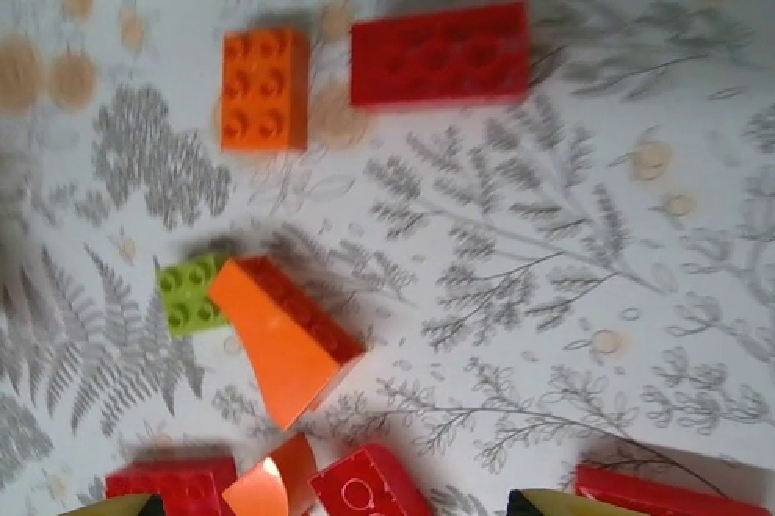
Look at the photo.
Question: What does the long red brick measure lengthwise?
[a] 0.065 m
[b] 0.137 m
[c] 0.031 m
Answer: a

Question: How wide must the gripper open to fit around the long red brick?
[a] 0.055 m
[b] 0.020 m
[c] 0.033 m
[d] 0.012 m
Answer: c

Question: Can you tell how far the orange wedge is from the camera?
[a] 0.240 m
[b] 0.113 m
[c] 0.053 m
Answer: a

